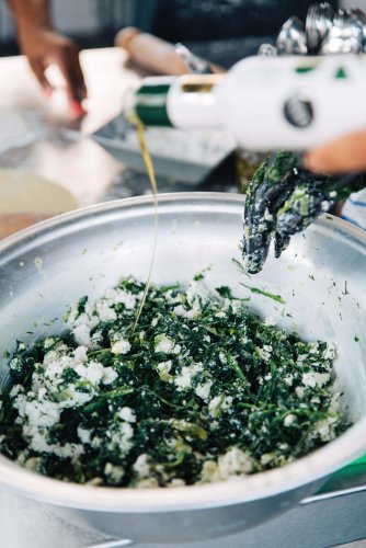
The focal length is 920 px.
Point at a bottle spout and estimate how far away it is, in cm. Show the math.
Location: (175, 101)
Edge pixels: (124, 103), (216, 100)
Apparent size = √((216 − 124)² + (103 − 100)²) = 92 px
True size ≈ 8.5 cm
Distance from the camera = focal length × true size / apparent size = 920 × 8.5 / 92 = 85.0 cm
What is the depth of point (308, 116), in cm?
81.7
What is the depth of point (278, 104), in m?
0.811
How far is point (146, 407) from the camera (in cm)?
95.0
